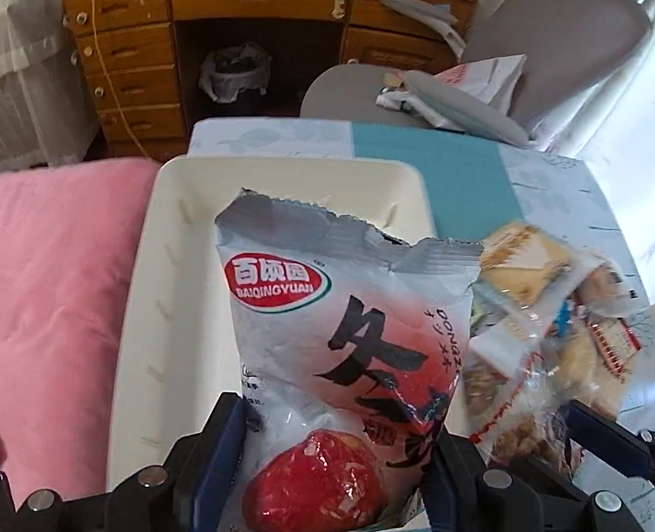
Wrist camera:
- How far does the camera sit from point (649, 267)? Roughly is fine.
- about 454 millimeters
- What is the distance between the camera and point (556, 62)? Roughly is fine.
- about 570 millimeters
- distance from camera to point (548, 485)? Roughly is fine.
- about 112 millimeters
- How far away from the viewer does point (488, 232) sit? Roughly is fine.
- about 456 millimeters
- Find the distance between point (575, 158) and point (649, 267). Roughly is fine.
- about 252 millimeters
